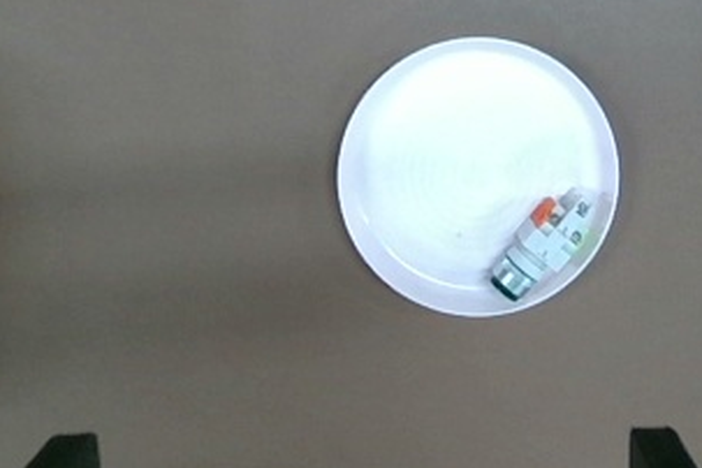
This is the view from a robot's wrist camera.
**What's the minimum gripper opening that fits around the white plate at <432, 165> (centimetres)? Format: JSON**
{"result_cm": 18.7}

